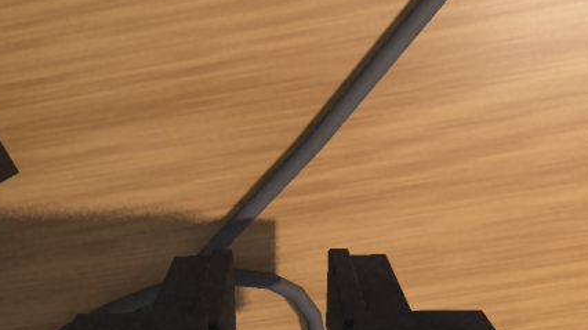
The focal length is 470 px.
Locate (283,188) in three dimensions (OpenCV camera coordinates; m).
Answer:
(-0.003, 0.008, 0.151)

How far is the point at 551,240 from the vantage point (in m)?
0.162

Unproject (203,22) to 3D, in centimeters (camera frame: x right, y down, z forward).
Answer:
(-2.6, -4.1, 14.0)

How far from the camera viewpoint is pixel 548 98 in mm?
147

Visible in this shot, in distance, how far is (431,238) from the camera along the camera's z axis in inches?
6.33

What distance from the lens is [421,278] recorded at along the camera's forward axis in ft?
0.543

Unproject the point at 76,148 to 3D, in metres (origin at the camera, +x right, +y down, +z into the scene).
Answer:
(-0.070, -0.005, 0.151)

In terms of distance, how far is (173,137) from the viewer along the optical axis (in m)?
0.150

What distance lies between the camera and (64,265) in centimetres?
16.3

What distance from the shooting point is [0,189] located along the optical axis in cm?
15.4

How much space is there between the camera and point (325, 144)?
5.76 inches

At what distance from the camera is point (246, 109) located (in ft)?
0.484
